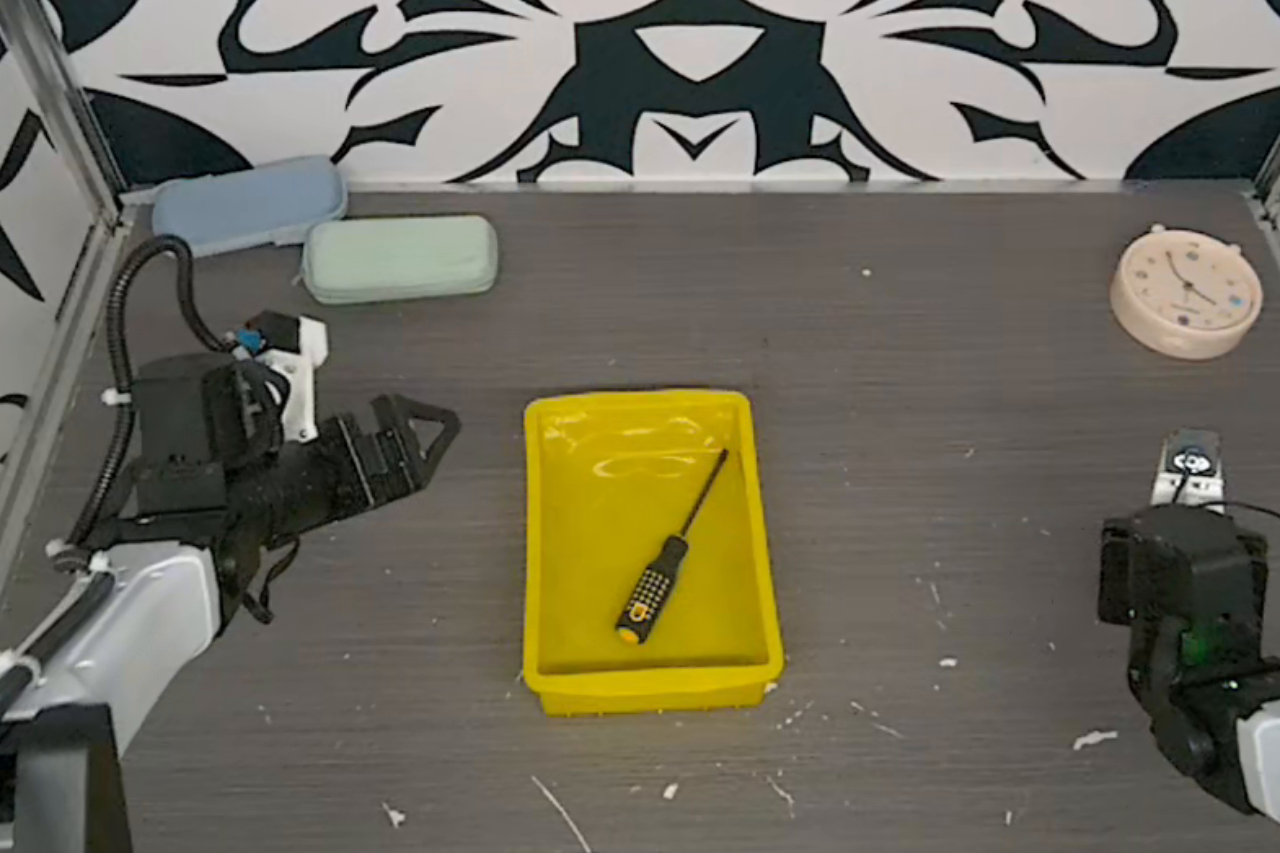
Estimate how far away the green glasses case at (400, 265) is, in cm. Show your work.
Opposite edges: (302, 265), (498, 265)
Physical span ~ 18.2 cm
Span in pixels = 498 - 302 = 196 px
Focal length ~ 1240 px
Distance from the camera = focal length * physical span / span in pixels = 1240 * 18.2 / 196 = 115.1 cm
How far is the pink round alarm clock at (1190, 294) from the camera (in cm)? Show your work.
Opposite edges: (1114, 294), (1267, 294)
Physical span ~ 14.0 cm
Span in pixels = 1267 - 1114 = 153 px
Distance from the camera = focal length * physical span / span in pixels = 1240 * 14.0 / 153 = 113.5 cm
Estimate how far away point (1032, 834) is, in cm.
85.0
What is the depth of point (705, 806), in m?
0.861
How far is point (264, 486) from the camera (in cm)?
76.6
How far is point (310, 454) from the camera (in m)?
0.801
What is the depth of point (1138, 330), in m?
1.109
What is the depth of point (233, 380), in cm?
73.7
